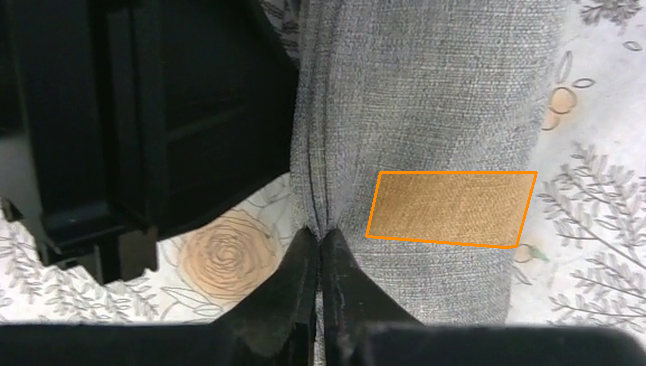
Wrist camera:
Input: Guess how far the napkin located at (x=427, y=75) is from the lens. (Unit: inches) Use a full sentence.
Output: The depth at the napkin located at (x=427, y=75) is 5.6 inches.
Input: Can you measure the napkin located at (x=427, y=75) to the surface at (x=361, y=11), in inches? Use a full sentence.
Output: The 3D distance between the napkin located at (x=427, y=75) and the surface at (x=361, y=11) comes to 1.1 inches.
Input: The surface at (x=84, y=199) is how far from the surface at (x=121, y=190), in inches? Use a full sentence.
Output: The Euclidean distance from the surface at (x=121, y=190) to the surface at (x=84, y=199) measures 0.4 inches.
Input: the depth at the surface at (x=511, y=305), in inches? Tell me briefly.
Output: The depth at the surface at (x=511, y=305) is 7.5 inches.
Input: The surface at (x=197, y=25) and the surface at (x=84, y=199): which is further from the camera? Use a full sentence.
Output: Of the pair the surface at (x=197, y=25) and the surface at (x=84, y=199), the one farther out is the surface at (x=197, y=25).
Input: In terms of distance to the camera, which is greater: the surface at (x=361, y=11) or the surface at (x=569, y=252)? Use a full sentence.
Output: Given the surface at (x=361, y=11) and the surface at (x=569, y=252), the farther one from the lens is the surface at (x=569, y=252).
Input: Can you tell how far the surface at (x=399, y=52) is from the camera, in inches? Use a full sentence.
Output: Along the camera's viewing axis, the surface at (x=399, y=52) is 5.6 inches out.
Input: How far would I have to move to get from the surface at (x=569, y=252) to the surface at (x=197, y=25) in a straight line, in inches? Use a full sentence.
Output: The surface at (x=569, y=252) and the surface at (x=197, y=25) are 6.2 inches apart.
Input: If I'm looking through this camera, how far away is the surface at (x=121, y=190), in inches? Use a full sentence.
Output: As far as I can tell, the surface at (x=121, y=190) is 3.5 inches from the camera.
